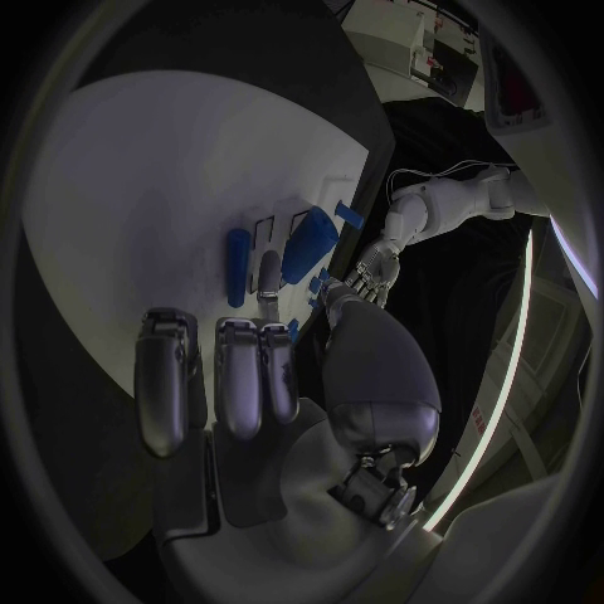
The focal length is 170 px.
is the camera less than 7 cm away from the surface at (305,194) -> no
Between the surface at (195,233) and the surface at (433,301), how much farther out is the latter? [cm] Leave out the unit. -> 63.4
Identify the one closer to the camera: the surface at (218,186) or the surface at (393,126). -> surface at (218,186)
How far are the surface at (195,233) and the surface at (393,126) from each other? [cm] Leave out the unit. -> 129.3
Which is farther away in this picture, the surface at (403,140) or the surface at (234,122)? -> surface at (403,140)
